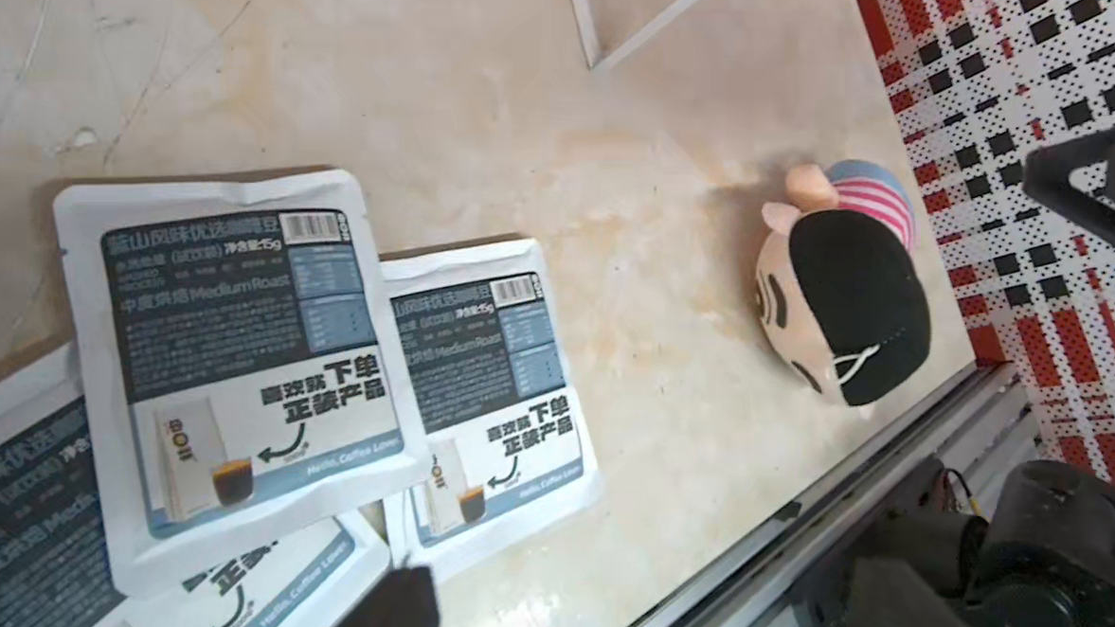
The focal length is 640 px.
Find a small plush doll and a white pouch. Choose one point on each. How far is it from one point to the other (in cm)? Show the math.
Small plush doll: pixel (844, 308), depth ~ 35.9 cm
White pouch: pixel (257, 426), depth ~ 21.9 cm
Difference in the image plane ~ 24.7 cm
Depth difference = 35.9 - 21.9 = 14.0 cm
Straight-line distance = sqrt(difference in the image plane**2 + depth difference**2) = sqrt(24.7**2 + 14.0**2) = 28.4 cm
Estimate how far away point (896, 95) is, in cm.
70.3
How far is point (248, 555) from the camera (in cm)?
21.6
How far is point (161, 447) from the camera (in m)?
0.203
